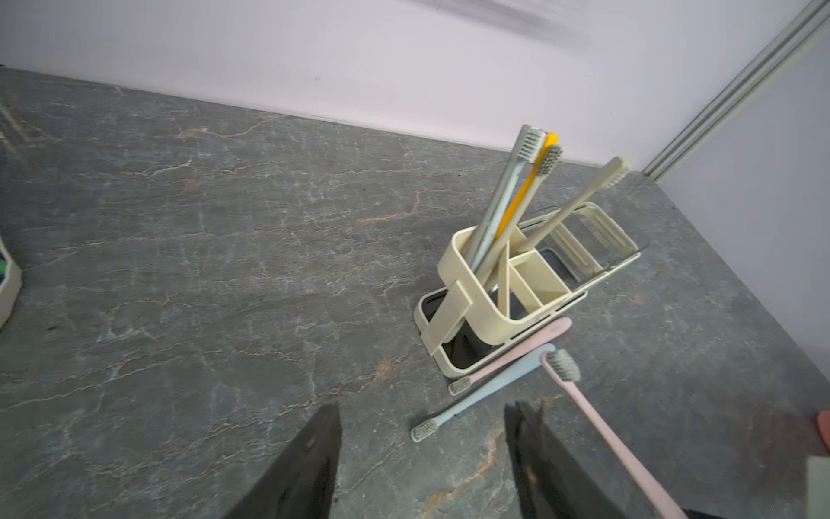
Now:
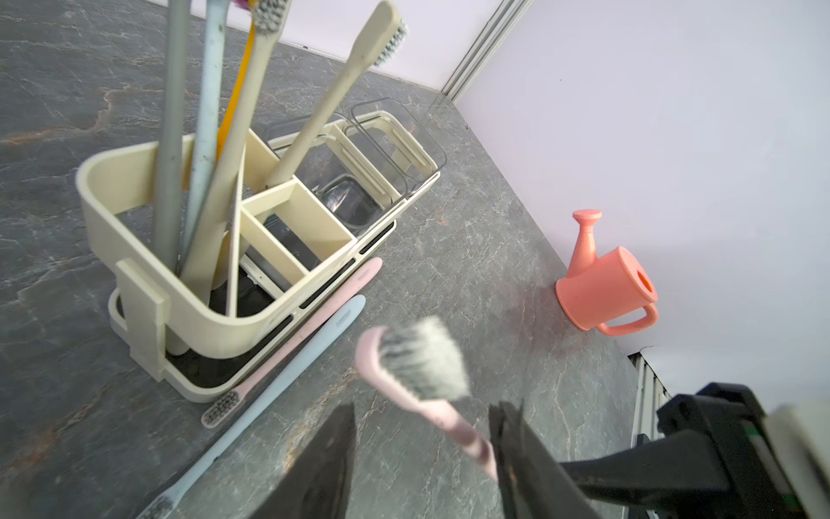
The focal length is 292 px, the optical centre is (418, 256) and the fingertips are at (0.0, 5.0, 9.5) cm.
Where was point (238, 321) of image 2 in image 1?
[510, 321]
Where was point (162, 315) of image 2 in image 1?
[466, 311]
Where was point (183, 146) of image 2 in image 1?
[484, 228]
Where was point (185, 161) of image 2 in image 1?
[482, 235]
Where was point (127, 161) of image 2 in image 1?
[465, 233]
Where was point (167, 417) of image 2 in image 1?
[432, 378]
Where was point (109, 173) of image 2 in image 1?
[457, 240]
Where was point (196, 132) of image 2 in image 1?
[490, 222]
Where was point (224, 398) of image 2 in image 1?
[462, 379]
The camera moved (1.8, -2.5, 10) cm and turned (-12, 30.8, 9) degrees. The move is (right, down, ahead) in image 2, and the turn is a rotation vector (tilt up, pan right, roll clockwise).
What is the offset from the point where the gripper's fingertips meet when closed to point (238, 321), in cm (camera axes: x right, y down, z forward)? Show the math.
Match in image 1: (510, 321)
Lens distortion: small
Corrected for the turn = (510, 321) rotated by (12, -30.8, -9) degrees = (353, 255)
Parallax in x = 353 − 238 = 115 px
Pixels from centre = 353 − 418 = -65 px
Depth = (focal length × move right − pixels from centre × move ahead) / parallax = (292 × 1.8 − (-65) × 10) / 115 = (525.6 − (-650)) / 115 = 1175.6 / 115 = 10.2 cm
Right of the camera = (x − centre x) × depth / focal length = (238 − 418) × 10.2 / 292 = -6.3 cm
Down from the camera = (y − centre y) × depth / focal length = (321 − 256) × 10.2 / 292 = 2.3 cm
Offset = (right, down, depth) − fingertips = (-6.3, 2.3, 10.2) − (0.0, 5.0, 9.5) = (-6.3, -2.7, 0.7) cm
Between the fingers? no
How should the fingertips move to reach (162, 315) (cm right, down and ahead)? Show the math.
Match in image 1: (466, 311)
Lens distortion: small
Corrected for the turn = (466, 311) rotated by (12, -30.8, -9) degrees = (307, 254)
Parallax in x = 307 − 162 = 145 px
Pixels from centre = 307 − 418 = -111 px
Depth = (focal length × move right − pixels from centre × move ahead) / parallax = (292 × 1.8 − (-111) × 10) / 145 = (525.6 − (-1110)) / 145 = 1635.6 / 145 = 11.3 cm
Right of the camera ≈ -10.0 cm
Down from the camera ≈ 2.1 cm
Offset = (right, down, depth) − fingertips = (-10.0, 2.1, 11.3) − (0.0, 5.0, 9.5) = (-10.0, -2.9, 1.8) cm
Between the fingers? no
